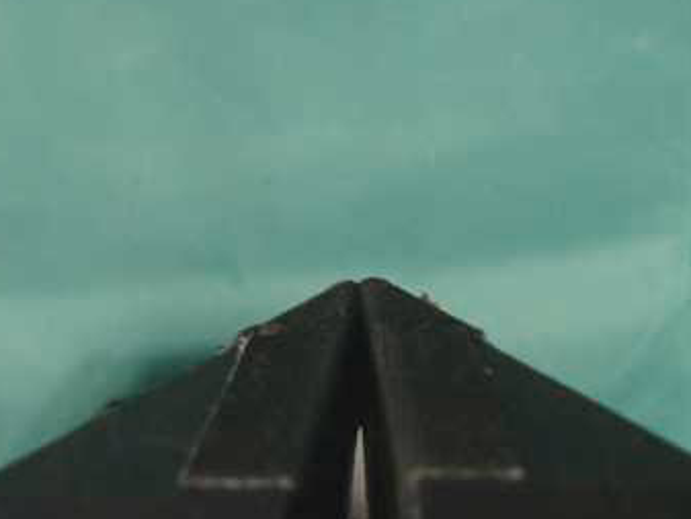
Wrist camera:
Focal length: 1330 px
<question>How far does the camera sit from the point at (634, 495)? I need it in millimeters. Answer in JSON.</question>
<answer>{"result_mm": 93}</answer>
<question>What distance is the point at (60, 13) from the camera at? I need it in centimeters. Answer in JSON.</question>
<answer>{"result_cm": 26}</answer>
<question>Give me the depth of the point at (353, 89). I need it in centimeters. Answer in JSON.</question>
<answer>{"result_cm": 26}</answer>
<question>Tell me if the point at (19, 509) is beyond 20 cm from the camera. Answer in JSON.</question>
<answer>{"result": false}</answer>
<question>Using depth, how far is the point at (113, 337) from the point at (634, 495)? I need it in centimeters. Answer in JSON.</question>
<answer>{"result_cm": 20}</answer>
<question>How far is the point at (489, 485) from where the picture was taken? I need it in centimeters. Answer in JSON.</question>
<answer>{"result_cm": 10}</answer>
